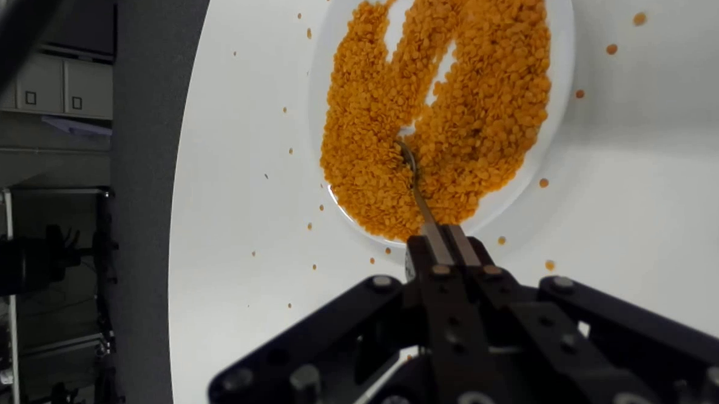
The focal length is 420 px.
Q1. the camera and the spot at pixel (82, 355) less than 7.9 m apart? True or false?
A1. true

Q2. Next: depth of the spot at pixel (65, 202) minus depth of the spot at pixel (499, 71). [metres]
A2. 3.54 m

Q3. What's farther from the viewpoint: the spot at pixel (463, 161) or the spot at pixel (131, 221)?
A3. the spot at pixel (131, 221)

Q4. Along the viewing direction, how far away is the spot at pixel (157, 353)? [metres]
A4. 2.99 m

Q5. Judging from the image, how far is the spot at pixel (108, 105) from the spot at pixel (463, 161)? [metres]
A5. 4.22 m

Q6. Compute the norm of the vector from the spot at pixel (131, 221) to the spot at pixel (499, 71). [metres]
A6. 3.68 m

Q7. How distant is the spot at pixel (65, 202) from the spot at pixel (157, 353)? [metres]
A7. 1.78 m

